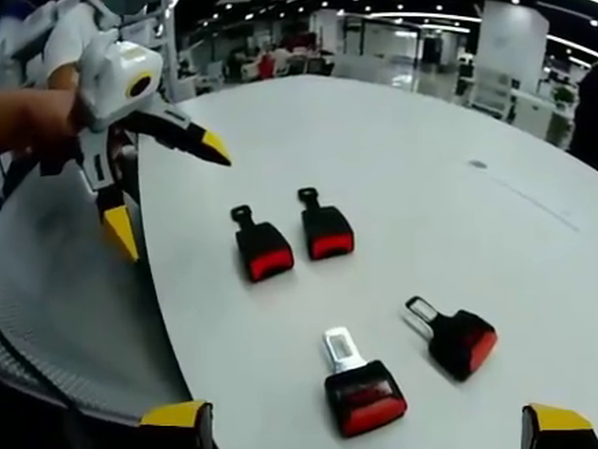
The surface at (534,335) and the surface at (362,400) sit about 19.8 centimeters from each other.
The surface at (157,126) and the surface at (204,197) sit about 21.6 centimeters from each other.
The surface at (574,426) and the surface at (396,38) sit about 578.6 centimeters from each other.
From the look of it, the surface at (433,37) is 400.1 centimeters from the camera.
From the lens, the surface at (362,400) is about 16.4 centimeters away.
Compared with the surface at (574,426), the surface at (396,38) is farther from the lens by 428.1 centimeters.
